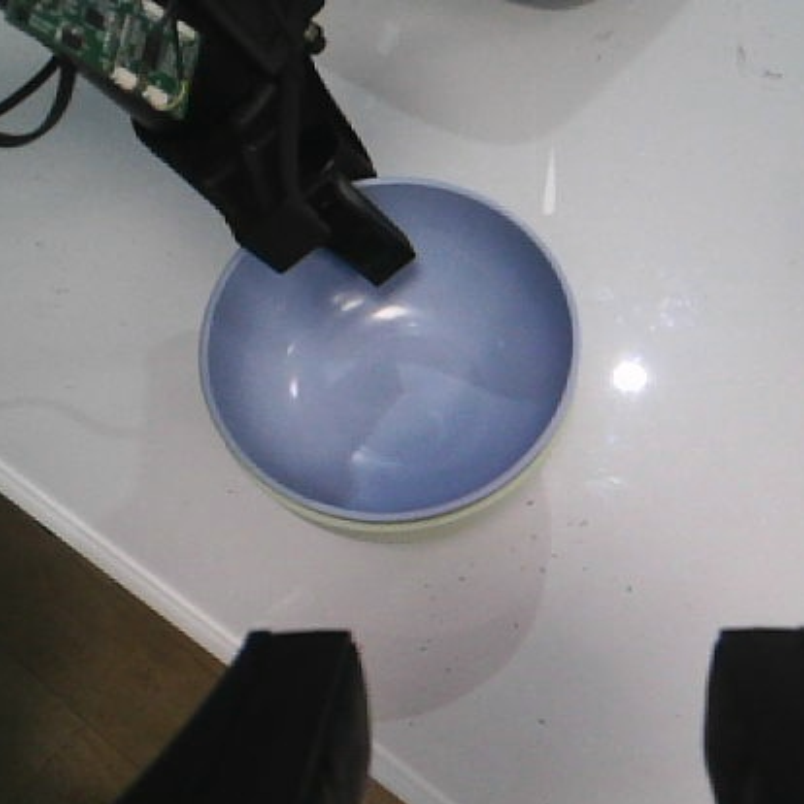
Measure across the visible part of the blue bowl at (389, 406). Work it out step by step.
Physical span ≈ 13.3 cm
Edge pixels: (232, 449), (556, 269)
Span in the image = √((556 − 232)² + (449 − 269)²) = 371 px
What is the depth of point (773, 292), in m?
0.442
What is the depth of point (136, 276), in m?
0.445
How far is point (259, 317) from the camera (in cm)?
36.2
